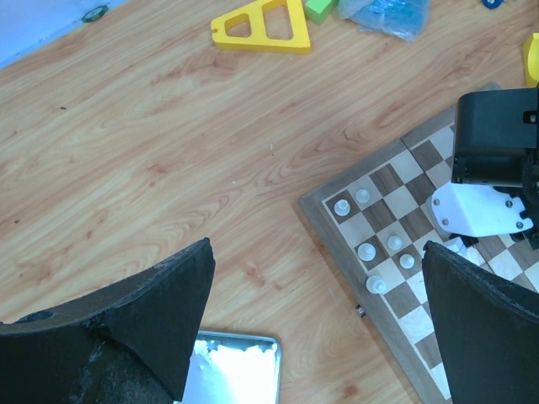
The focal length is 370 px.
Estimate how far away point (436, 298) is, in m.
0.131
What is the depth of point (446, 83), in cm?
47.6
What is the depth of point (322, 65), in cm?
48.2
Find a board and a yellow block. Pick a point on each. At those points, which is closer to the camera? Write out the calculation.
Board: at (405, 170), depth ~ 42.8 cm
Yellow block: at (232, 44), depth ~ 47.6 cm
Compare the depths: 42.8 < 47.6
Answer: board
